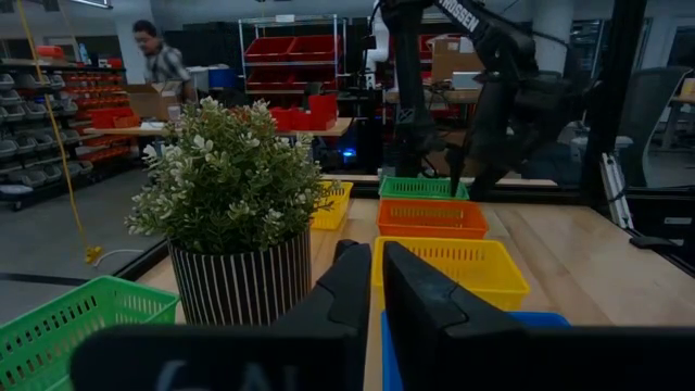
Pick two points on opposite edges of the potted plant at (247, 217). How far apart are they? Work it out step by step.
Real size ≈ 14.7 cm
Opposite edges: (141, 192), (308, 232)
Apparent size = sqrt((308 - 141)^2 + (232 - 192)^2) = 172 px
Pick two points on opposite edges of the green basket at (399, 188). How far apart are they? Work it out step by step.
Real size ≈ 16.2 cm
Opposite edges: (380, 187), (466, 189)
Apparent size = sqrt((466 - 380)^2 + (189 - 187)^2) = 86 px
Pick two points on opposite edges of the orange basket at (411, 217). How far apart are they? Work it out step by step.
Real size ≈ 16.3 cm
Opposite edges: (378, 216), (485, 220)
Apparent size = sqrt((485 - 378)^2 + (220 - 216)^2) = 107 px
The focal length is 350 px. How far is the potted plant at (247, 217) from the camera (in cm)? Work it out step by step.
Distance = focal length * real size / apparent size = 350 * 14.7 / 172 = 29.9 cm
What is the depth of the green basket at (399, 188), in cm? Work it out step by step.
Distance = focal length * real size / apparent size = 350 * 16.2 / 86 = 65.9 cm
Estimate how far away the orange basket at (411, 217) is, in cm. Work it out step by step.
Distance = focal length * real size / apparent size = 350 * 16.3 / 107 = 53.3 cm
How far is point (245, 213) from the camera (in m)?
0.263
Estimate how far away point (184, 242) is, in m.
0.301
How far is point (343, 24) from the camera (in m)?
3.121
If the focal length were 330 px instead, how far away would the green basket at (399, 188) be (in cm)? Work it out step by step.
Distance = focal length * real size / apparent size = 330 * 16.2 / 86 = 62.2 cm
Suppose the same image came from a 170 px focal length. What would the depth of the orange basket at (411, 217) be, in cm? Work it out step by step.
Distance = focal length * real size / apparent size = 170 * 16.3 / 107 = 25.9 cm
